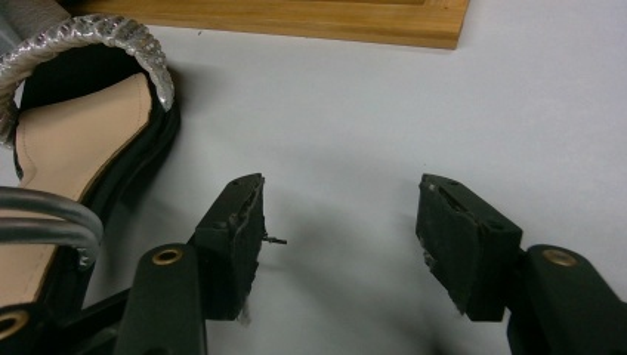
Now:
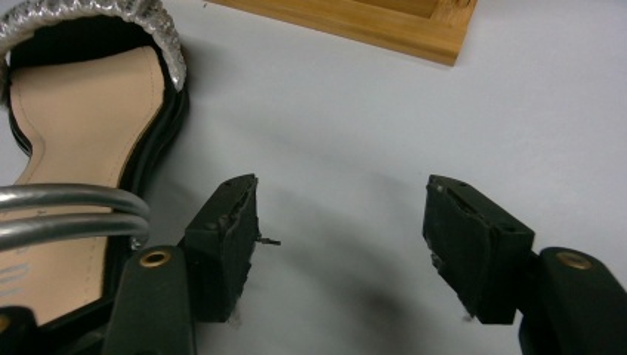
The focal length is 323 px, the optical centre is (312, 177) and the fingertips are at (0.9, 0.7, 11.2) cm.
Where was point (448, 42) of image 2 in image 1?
[446, 23]
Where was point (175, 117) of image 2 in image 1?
[161, 135]
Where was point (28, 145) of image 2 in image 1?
[22, 176]
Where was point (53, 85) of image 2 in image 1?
[55, 120]
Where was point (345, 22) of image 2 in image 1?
[334, 23]
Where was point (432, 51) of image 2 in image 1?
[429, 36]
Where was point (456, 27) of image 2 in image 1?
[453, 8]
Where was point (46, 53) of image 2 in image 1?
[52, 92]
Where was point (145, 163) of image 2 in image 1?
[119, 180]
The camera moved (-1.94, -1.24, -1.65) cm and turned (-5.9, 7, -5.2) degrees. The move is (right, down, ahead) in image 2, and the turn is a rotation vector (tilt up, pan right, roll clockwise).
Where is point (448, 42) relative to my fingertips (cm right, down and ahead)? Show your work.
In image 1: (446, 23)
Lens distortion: small
Without the rotation = (446, 23) rotated by (5.9, -7, 5.2) degrees = (422, 0)
Shift in y = 0 − 42 = -42 px
Pixels from centre = 0 − 177 = -177 px
Depth = (focal length × move down − pixels from centre × move ahead) / shift = (323 × (-1.24) − (-177) × (-1.65)) / (-42) = (-400.52 − 292.05) / (-42) = -692.57 / (-42) = 16.5 cm
Right of the camera = (x − centre x) × depth / focal length = (448 − 312) × 16.5 / 323 = 6.9 cm
Down from the camera = (y − centre y) × depth / focal length = (42 − 177) × 16.5 / 323 = -6.9 cm
From the fingertips = (right, down, depth) − fingertips = (6.9, -6.9, 16.5) − (0.9, 0.7, 11.2) = (6.0, -7.6, 5.3) cm
Between the fingers? no
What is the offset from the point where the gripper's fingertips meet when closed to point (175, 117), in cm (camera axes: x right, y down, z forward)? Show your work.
In image 1: (161, 135)
Lens distortion: small
Without the rotation = (161, 135) rotated by (5.9, -7, 5.2) degrees = (112, 80)
Shift in x = 112 − 175 = -63 px
Pixels from centre = 112 − 312 = -200 px
Depth = (focal length × move right − pixels from centre × move ahead) / shift = (323 × (-1.94) − (-200) × (-1.65)) / (-63) = (-626.62 − 330) / (-63) = -956.62 / (-63) = 15.2 cm
Right of the camera = (x − centre x) × depth / focal length = (175 − 312) × 15.2 / 323 = -6.4 cm
Down from the camera = (y − centre y) × depth / focal length = (117 − 177) × 15.2 / 323 = -2.8 cm
From the fingertips = (right, down, depth) − fingertips = (-6.4, -2.8, 15.2) − (0.9, 0.7, 11.2) = (-7.3, -3.5, 4.0) cm
Between the fingers? no
